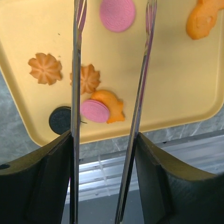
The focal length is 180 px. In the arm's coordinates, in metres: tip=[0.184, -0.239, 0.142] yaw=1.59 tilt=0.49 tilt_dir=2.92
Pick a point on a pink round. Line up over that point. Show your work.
Pink round: at (94, 111)
Spot straight below the gripper: (97, 92)
Error right in the picture ≈ -0.004 m
Error up in the picture ≈ -0.026 m
Picture right, in the arm's axes = (cos(yaw), sin(yaw)) = (cos(1.59), sin(1.59)) = (-0.019, 1.000)
Picture up, in the arm's axes = (-sin(yaw), cos(yaw)) = (-1.000, -0.019)
Move = error right · picture right + error up · picture up = -0.004 · (-0.019, 1.000) + (-0.026) · (-1.000, -0.019) = (0.026, -0.004) m
Goal = tip + move = (0.184, -0.239) + (0.026, -0.004) = (0.210, -0.243) m
Length of the move = √(0.026² + (-0.004)²) = 0.026 m
Already lined up (within 0.02 m)? 0.026 ≥ 0.02, so no
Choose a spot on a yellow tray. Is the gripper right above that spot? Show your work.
Yellow tray: at (172, 84)
Spot straight below the gripper: (97, 92)
Error right in the picture ≈ 0.113 m
Error up in the picture ≈ 0.008 m
Picture right, in the arm's axes = (cos(yaw), sin(yaw)) = (cos(1.59), sin(1.59)) = (-0.019, 1.000)
Picture up, in the arm's axes = (-sin(yaw), cos(yaw)) = (-1.000, -0.019)
Move = error right · picture right + error up · picture up = 0.113 · (-0.019, 1.000) + 0.008 · (-1.000, -0.019) = (-0.010, 0.113) m
Goal = tip + move = (0.184, -0.239) + (-0.010, 0.113) = (0.174, -0.126) m
Length of the move = √((-0.010)² + 0.113²) = 0.113 m
Lined up (within 0.02 m)? 0.113 ≥ 0.02, so no
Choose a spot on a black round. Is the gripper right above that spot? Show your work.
Black round: at (58, 120)
Spot straight below the gripper: (97, 92)
Error right in the picture ≈ -0.058 m
Error up in the picture ≈ -0.042 m
Picture right, in the arm's axes = (cos(yaw), sin(yaw)) = (cos(1.59), sin(1.59)) = (-0.019, 1.000)
Picture up, in the arm's axes = (-sin(yaw), cos(yaw)) = (-1.000, -0.019)
Move = error right · picture right + error up · picture up = -0.058 · (-0.019, 1.000) + (-0.042) · (-1.000, -0.019) = (0.043, -0.057) m
Goal = tip + move = (0.184, -0.239) + (0.043, -0.057) = (0.227, -0.296) m
Length of the move = √(0.043² + (-0.057)²) = 0.071 m
Lined up (within 0.02 m)? 0.071 ≥ 0.02, so no
